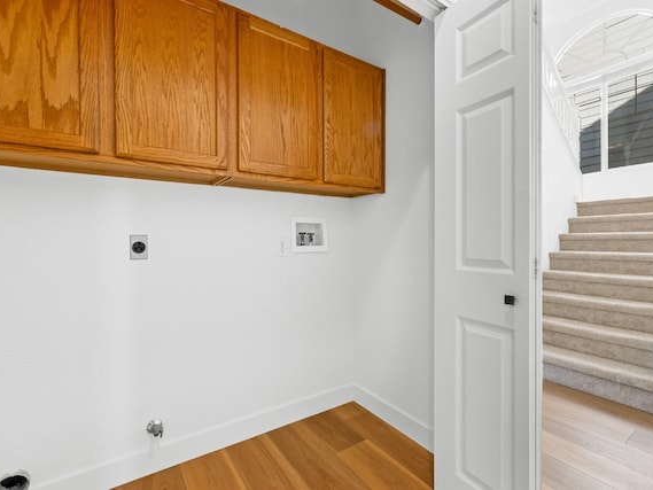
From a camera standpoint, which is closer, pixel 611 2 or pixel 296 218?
pixel 296 218

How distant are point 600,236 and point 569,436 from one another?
2.55m

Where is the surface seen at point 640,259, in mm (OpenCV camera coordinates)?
(2842, 134, 3199)

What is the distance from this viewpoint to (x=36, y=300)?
63.6 inches

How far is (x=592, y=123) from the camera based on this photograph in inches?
209

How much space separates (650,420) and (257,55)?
323cm

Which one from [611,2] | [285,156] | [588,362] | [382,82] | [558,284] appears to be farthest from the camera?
[611,2]

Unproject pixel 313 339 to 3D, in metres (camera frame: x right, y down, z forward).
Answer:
(-0.08, 0.63, 2.41)

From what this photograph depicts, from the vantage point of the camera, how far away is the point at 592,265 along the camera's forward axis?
3597 mm

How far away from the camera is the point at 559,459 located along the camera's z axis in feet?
6.34

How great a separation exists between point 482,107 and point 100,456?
236 cm

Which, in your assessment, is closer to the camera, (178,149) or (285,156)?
(178,149)

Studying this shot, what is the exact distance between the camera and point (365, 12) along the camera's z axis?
2424mm

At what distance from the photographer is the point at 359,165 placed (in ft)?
7.23

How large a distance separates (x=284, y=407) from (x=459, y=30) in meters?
2.26

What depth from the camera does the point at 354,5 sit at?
2478 mm

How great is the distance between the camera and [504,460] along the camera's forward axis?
1409 mm

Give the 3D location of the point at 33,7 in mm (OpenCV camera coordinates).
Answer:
(-1066, -867, 1347)

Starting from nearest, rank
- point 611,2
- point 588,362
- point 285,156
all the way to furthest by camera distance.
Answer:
point 285,156
point 588,362
point 611,2

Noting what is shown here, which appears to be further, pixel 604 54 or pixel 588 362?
pixel 604 54

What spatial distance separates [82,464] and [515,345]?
78.8 inches

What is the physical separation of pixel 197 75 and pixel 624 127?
5881 mm

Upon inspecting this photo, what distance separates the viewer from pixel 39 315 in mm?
1621
